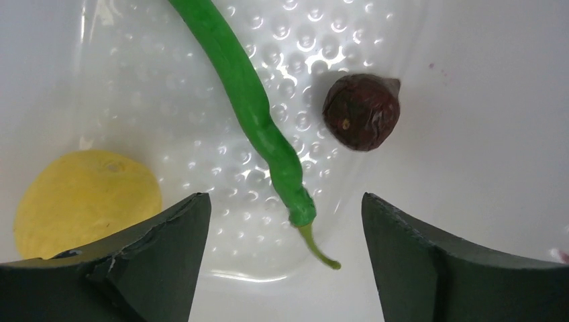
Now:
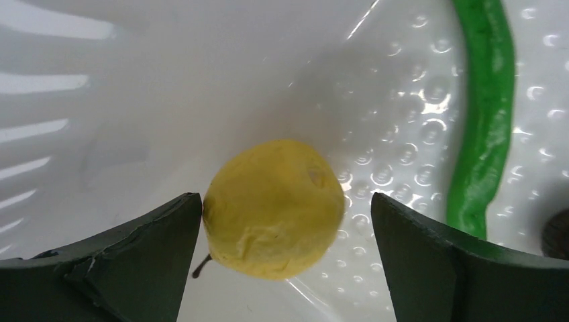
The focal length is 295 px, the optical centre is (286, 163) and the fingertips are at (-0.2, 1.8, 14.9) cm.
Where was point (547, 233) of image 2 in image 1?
[327, 117]
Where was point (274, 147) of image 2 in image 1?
[58, 162]
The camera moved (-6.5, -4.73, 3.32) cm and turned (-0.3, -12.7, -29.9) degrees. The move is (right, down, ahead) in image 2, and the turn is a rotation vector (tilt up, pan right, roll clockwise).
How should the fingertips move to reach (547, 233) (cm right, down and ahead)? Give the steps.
Same point in image 1: (327, 117)
Lens distortion: small
Corrected for the turn = (327, 117) rotated by (0.3, 12.7, 29.9) degrees = (414, 158)
Disparity in x = 414 - 547 = -133 px
Pixels from centre = 414 - 286 = 128 px
Depth = (focal length · move right - pixels from centre · move ahead) / disparity = (295 · (-6.5) - 128 · 3.32) / (-133) = (-1917.5 - 424.96) / (-133) = -2342.46 / (-133) = 17.6 cm
Right of the camera ≈ 15.9 cm
Down from the camera ≈ 4.2 cm
Offset = (right, down, depth) - fingertips = (15.9, 4.2, 17.6) - (-0.2, 1.8, 14.9) = (16.1, 2.4, 2.7) cm
Between the fingers? no
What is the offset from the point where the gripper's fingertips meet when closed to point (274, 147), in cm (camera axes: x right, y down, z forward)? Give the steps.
Same point in image 1: (58, 162)
Lens distortion: small
Corrected for the turn = (58, 162) rotated by (0.3, 12.7, 29.9) degrees = (172, 76)
Disparity in x = 172 - 274 = -102 px
Pixels from centre = 172 - 286 = -114 px
Depth = (focal length · move right - pixels from centre · move ahead) / disparity = (295 · (-6.5) - (-114) · 3.32) / (-102) = (-1917.5 - (-378.48)) / (-102) = -1539.02 / (-102) = 15.1 cm
Right of the camera = (x - centre x) · depth / focal length = (274 - 286) · 15.1 / 295 = -0.6 cm
Down from the camera = (y - centre y) · depth / focal length = (147 - 163) · 15.1 / 295 = -0.8 cm
Offset = (right, down, depth) - fingertips = (-0.6, -0.8, 15.1) - (-0.2, 1.8, 14.9) = (-0.4, -2.6, 0.2) cm
Between the fingers? no
